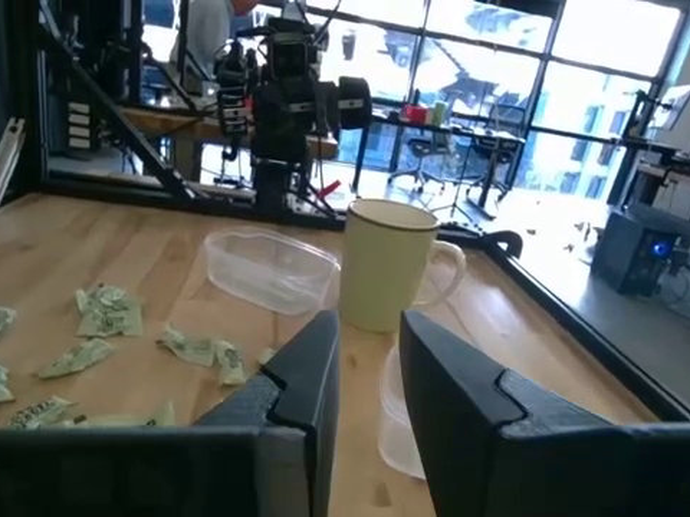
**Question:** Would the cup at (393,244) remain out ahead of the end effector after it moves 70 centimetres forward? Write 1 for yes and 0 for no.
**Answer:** 0

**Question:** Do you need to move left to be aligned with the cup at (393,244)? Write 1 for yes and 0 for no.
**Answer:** 0

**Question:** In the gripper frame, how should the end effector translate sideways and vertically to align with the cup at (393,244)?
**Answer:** right: 4.3 centimetres, down: 9.0 centimetres

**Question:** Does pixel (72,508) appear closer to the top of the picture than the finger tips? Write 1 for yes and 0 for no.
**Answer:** 0

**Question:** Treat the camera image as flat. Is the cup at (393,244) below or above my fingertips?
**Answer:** above

